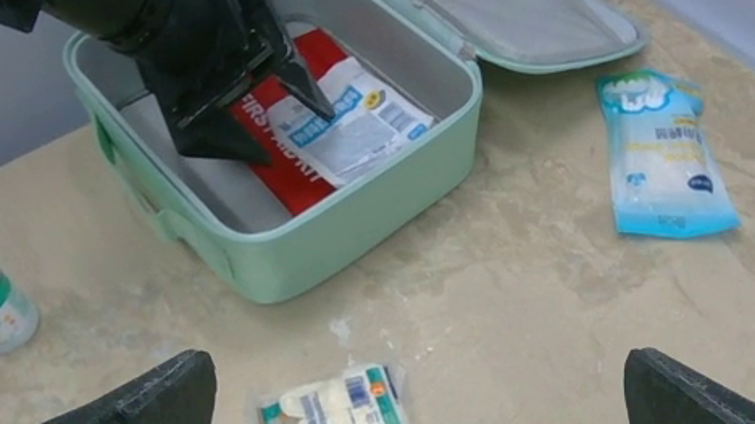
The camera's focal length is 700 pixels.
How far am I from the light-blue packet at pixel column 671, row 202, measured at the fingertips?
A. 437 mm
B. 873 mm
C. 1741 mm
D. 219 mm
A
